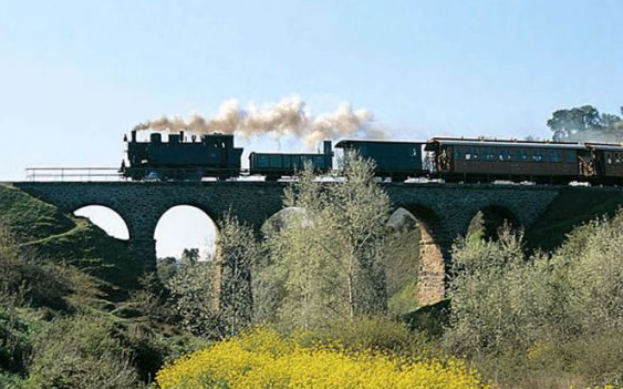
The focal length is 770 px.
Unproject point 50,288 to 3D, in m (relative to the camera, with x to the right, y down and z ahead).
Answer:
(-11.62, 4.19, 34.60)

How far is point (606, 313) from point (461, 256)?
7.08 m

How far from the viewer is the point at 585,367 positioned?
1978 cm

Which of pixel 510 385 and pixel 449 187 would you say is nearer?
pixel 510 385

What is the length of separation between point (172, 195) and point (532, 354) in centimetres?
2883

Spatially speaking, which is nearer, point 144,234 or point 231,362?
point 231,362

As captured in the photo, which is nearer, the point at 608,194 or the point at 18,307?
the point at 18,307

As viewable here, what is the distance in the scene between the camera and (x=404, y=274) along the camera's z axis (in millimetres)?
67928

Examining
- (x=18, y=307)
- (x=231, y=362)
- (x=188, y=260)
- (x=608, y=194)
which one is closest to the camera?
(x=231, y=362)

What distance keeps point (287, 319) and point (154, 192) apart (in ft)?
53.4

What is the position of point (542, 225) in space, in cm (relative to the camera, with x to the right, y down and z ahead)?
(1698, 228, 5569)

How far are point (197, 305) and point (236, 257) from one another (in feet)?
12.5

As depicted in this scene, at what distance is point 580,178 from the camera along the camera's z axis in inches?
2345

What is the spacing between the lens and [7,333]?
68.0 ft

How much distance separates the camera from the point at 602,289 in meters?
28.0

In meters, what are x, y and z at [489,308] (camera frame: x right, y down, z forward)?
(6.44, 4.12, 27.48)

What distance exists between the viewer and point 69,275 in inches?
1543

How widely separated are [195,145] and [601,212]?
28.7 m

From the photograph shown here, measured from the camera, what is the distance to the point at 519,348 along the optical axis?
83.1ft

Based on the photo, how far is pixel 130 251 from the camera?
150 feet

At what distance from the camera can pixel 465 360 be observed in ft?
76.5

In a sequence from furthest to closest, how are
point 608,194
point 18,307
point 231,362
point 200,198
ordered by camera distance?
point 608,194
point 200,198
point 18,307
point 231,362

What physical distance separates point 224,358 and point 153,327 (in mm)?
17254
